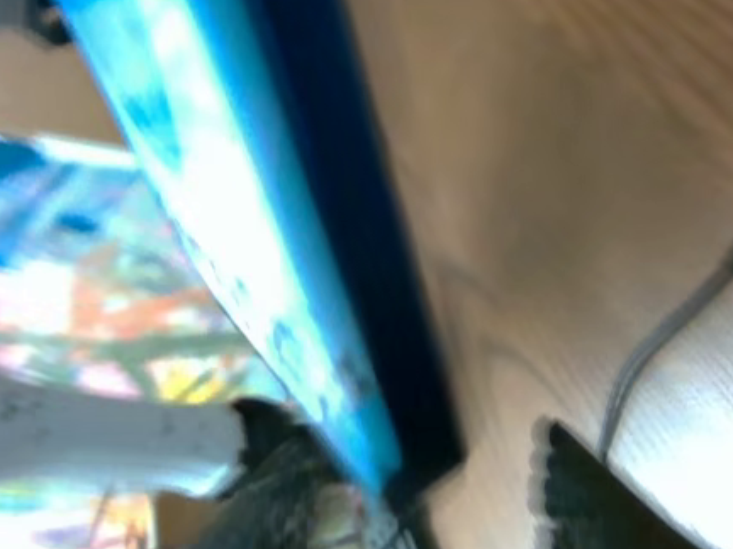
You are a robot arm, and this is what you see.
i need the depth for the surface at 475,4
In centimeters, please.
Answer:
Its depth is about 48.2 cm.
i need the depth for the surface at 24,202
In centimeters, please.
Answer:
That's 88.5 cm.
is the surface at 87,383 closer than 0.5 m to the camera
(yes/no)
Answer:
no
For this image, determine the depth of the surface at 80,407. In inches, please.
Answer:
The camera is 15.5 in from the surface at 80,407.
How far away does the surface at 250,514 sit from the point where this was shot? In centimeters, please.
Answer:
Roughly 7.4 cm.
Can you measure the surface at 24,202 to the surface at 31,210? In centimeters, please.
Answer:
roughly 1.8 cm
